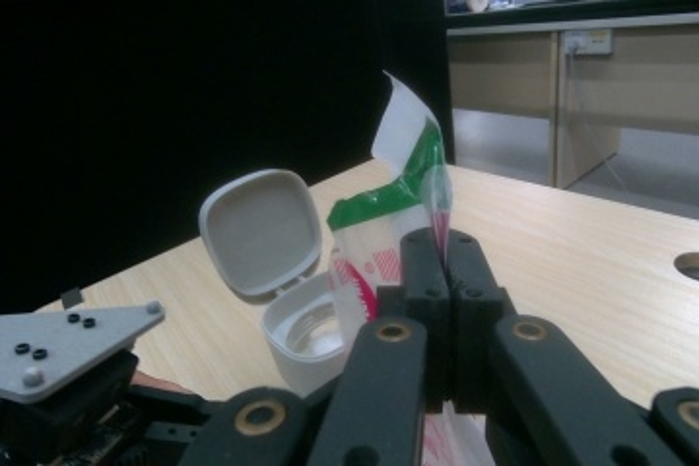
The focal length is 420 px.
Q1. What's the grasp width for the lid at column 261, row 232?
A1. 7.3 centimeters

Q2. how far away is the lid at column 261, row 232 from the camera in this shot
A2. 27.5 centimeters

